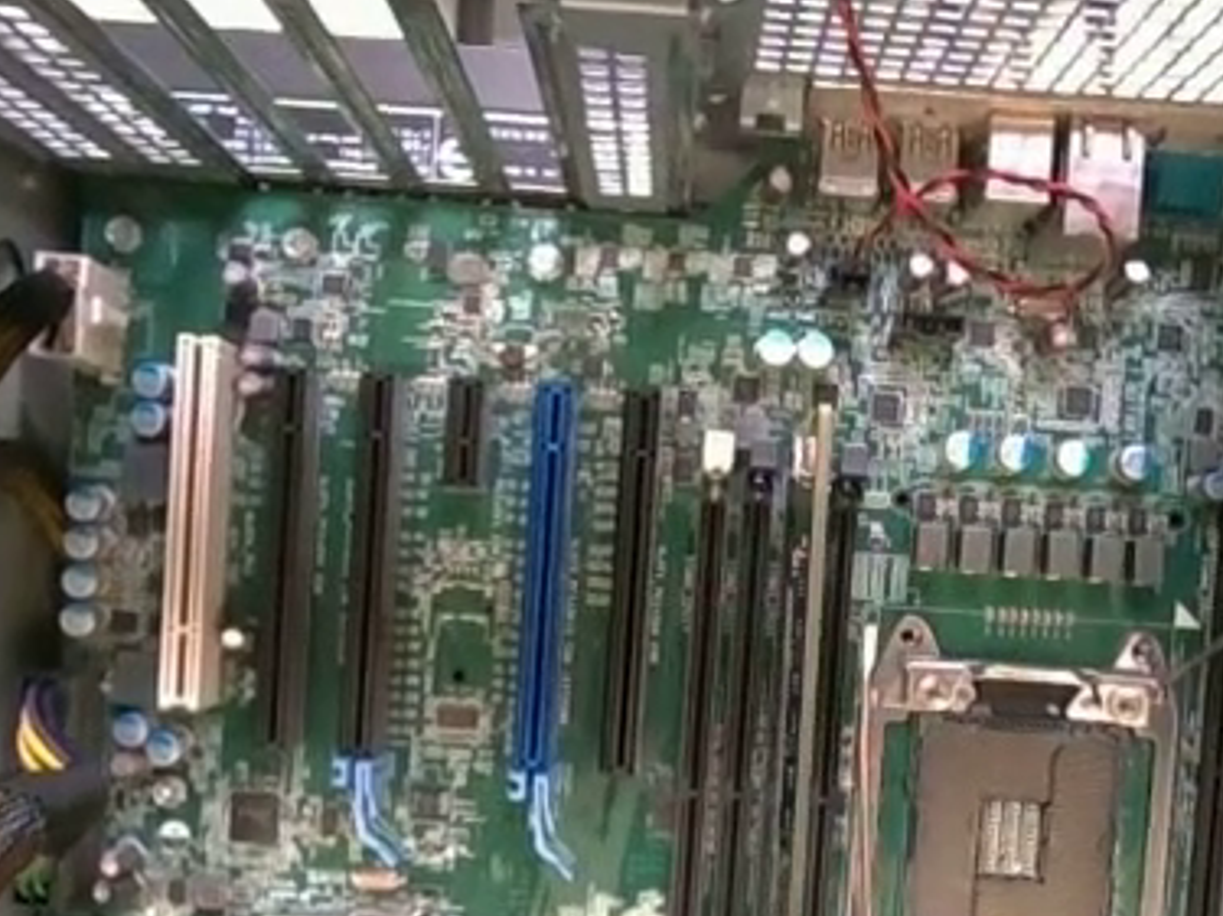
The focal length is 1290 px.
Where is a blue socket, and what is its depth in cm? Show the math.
Location: (546, 588)
Endpoints: (533, 787), (556, 380)
Apparent size = √((556 − 533)² + (787 − 380)²) = 408 px
Physical size ≈ 9.4 cm
Depth = focal length × physical size / apparent size = 1290 × 9.4 / 408 = 29.7 cm
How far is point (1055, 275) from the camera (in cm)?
30.3
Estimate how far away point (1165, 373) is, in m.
0.304
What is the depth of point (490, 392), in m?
0.301
